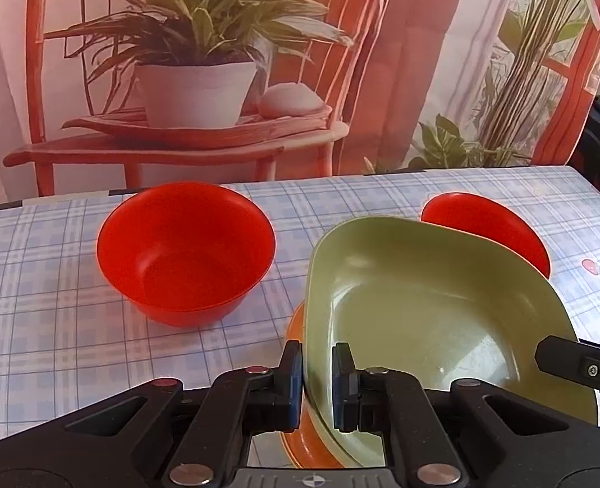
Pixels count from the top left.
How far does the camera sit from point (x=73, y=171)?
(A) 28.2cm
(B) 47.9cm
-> B
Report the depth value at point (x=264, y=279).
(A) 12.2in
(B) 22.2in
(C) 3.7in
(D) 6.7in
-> A
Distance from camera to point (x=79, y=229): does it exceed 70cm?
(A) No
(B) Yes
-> A
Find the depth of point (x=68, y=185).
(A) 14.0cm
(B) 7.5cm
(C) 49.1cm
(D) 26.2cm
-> C
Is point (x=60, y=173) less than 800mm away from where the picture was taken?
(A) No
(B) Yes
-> B
